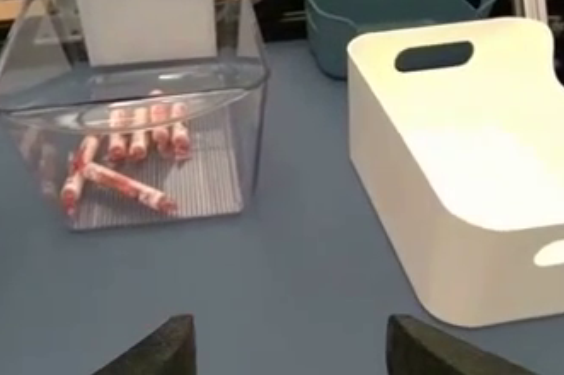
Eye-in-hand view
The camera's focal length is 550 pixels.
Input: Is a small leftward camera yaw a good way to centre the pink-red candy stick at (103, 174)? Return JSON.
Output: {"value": "yes"}
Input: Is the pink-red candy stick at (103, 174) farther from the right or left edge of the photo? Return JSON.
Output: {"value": "right"}
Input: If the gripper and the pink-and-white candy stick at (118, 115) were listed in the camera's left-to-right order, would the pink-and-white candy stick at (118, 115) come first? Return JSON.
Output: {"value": "yes"}
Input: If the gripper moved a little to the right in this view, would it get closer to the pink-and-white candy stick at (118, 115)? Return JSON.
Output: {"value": "no"}
